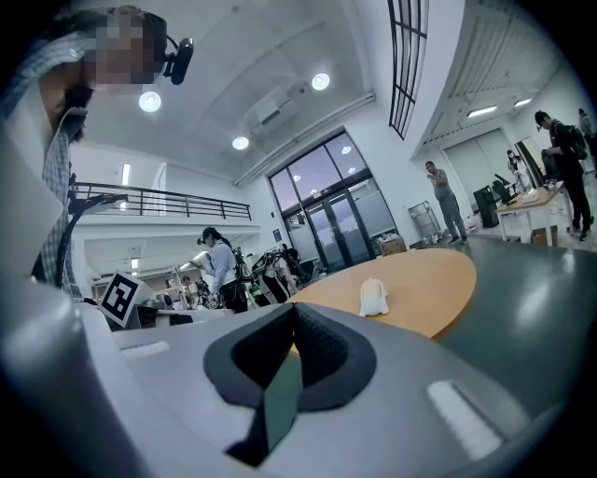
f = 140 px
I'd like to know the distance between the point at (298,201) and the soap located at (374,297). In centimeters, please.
~423.2 centimeters.
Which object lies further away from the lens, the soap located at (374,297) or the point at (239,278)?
The point at (239,278).
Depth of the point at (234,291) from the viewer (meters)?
~1.182 meters.
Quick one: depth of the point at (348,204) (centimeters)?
~379.6 centimeters.
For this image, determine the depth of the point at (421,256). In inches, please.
~22.6 inches.
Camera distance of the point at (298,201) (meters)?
~4.397 meters.
